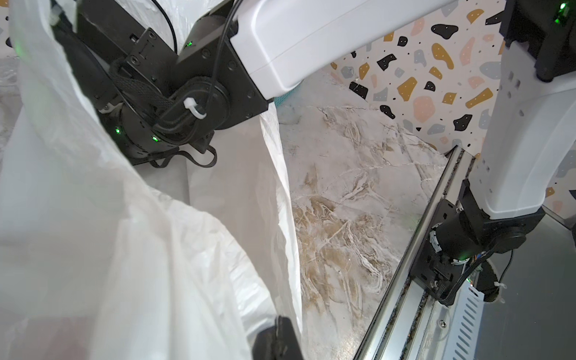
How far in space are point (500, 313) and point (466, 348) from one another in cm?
10.4

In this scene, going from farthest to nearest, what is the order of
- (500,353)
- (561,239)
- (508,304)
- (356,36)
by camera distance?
1. (561,239)
2. (508,304)
3. (500,353)
4. (356,36)

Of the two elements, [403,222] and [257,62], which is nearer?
[257,62]

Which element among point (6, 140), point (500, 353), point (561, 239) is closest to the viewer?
point (6, 140)

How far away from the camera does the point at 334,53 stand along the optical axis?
0.17 meters

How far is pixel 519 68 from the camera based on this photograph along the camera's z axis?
0.691ft

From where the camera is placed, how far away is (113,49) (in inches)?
7.02

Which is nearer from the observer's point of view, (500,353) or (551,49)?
(551,49)

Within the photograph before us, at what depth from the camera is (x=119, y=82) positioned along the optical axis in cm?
18.8

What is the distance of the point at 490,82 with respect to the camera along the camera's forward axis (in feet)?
1.83

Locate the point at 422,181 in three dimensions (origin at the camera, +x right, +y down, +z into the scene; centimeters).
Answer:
(29.1, 0.5, 54.5)

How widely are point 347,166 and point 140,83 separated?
0.39 m

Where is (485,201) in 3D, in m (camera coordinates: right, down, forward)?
(0.244, 0.025, 0.313)

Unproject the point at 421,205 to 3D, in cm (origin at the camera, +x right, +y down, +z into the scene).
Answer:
(26.7, 4.9, 50.3)

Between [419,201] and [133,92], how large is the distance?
509mm

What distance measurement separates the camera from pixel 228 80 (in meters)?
0.18

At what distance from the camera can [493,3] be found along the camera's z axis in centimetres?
50.0

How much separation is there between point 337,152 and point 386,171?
111mm

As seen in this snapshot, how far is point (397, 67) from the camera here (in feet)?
2.12

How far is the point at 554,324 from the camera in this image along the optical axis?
1.370 ft

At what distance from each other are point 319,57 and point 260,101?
0.167 ft

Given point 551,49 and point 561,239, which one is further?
point 561,239

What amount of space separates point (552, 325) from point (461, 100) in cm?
44.2
